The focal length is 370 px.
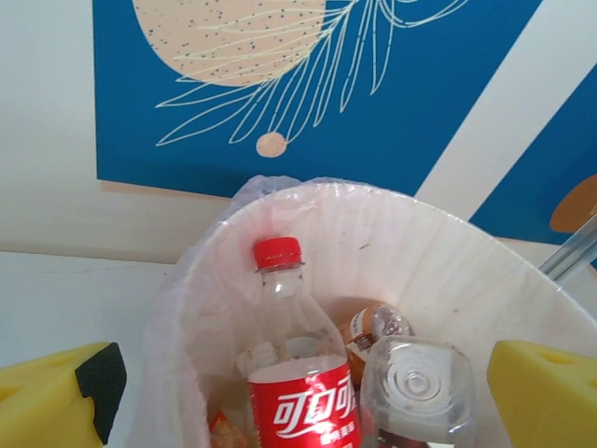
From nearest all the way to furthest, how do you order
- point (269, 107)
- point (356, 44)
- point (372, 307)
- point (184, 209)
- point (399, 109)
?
point (372, 307), point (356, 44), point (269, 107), point (399, 109), point (184, 209)

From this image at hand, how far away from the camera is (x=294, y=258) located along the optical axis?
234 millimetres

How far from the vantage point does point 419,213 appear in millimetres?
281

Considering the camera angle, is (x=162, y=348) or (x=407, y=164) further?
(x=407, y=164)

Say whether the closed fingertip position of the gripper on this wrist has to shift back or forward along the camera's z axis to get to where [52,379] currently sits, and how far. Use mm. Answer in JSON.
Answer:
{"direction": "back", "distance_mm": 23}

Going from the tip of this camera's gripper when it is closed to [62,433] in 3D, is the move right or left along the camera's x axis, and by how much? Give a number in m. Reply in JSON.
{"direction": "left", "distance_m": 0.048}

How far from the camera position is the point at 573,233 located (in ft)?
2.211

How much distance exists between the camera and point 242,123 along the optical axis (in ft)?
1.349

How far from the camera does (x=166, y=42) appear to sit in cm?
34.1

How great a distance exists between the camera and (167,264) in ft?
1.715

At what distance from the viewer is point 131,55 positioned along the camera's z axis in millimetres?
343

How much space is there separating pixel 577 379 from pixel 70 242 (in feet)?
1.772

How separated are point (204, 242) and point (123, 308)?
0.338 meters

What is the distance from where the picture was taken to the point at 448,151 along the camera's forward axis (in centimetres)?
48.9

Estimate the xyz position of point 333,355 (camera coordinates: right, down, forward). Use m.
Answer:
(0.021, 0.080, 0.224)

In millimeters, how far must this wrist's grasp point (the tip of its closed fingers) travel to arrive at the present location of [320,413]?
127

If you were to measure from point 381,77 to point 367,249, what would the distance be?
21.0 cm

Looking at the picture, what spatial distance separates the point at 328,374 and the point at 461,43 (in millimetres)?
369

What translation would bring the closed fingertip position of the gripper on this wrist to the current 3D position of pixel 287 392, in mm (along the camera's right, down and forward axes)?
(-8, 59, 109)

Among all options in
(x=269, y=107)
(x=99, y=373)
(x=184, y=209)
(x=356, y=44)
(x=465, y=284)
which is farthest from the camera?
(x=184, y=209)

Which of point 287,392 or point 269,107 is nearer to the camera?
point 287,392

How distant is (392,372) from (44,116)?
399 mm

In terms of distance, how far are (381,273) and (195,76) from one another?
26.4cm

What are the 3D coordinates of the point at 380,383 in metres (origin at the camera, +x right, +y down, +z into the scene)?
(0.046, 0.091, 0.208)

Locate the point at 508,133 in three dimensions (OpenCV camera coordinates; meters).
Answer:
(0.281, -0.120, 0.486)

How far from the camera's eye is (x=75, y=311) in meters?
0.431

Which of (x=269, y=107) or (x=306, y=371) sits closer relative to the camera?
(x=306, y=371)
